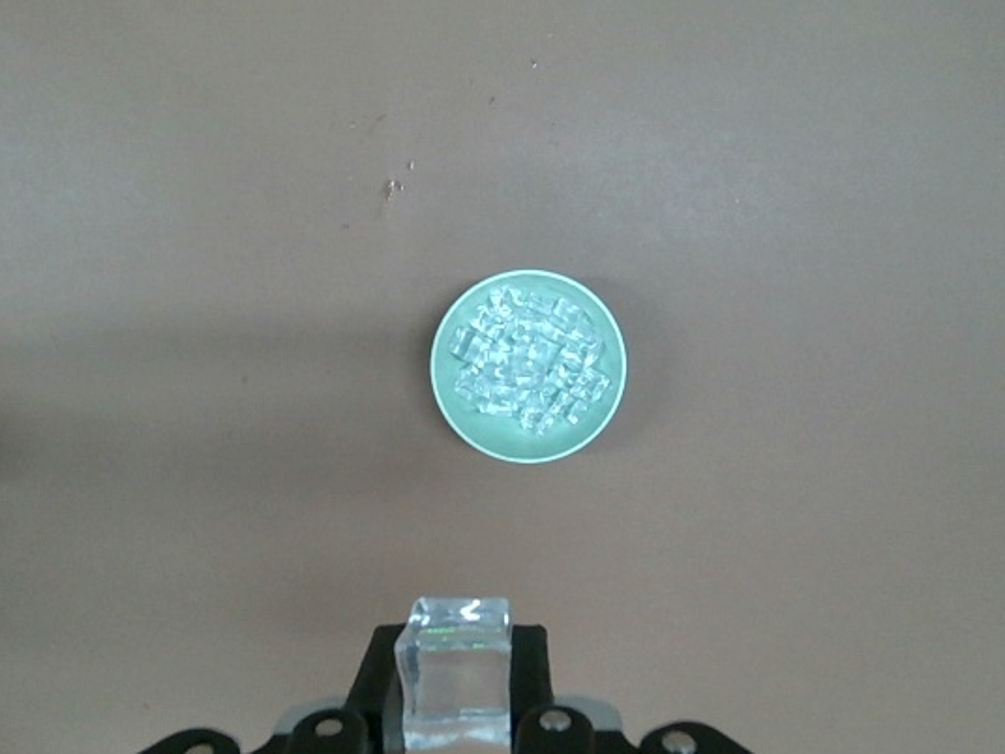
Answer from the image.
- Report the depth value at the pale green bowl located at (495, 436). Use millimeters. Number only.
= 524
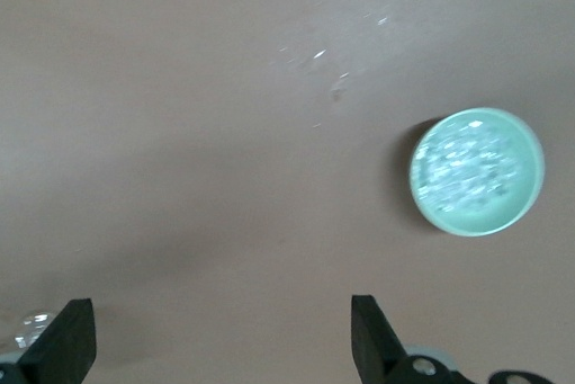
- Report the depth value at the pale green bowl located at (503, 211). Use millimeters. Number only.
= 470
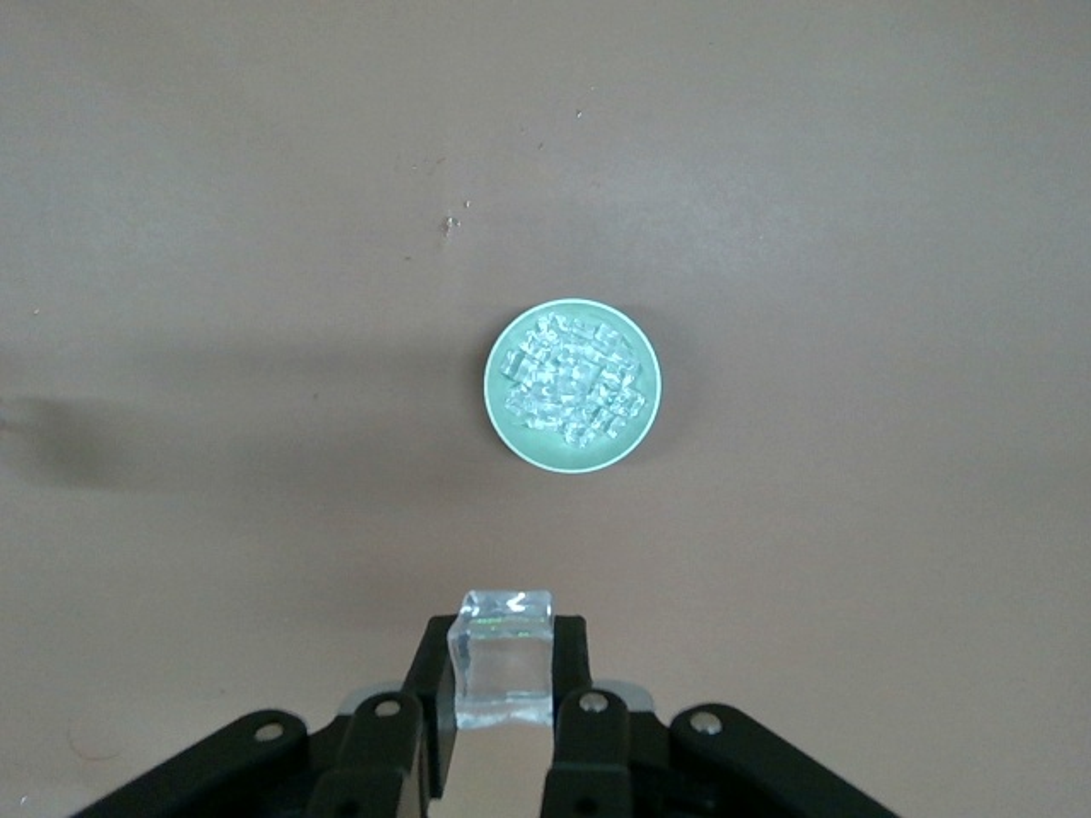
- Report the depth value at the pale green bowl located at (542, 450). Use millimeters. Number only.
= 526
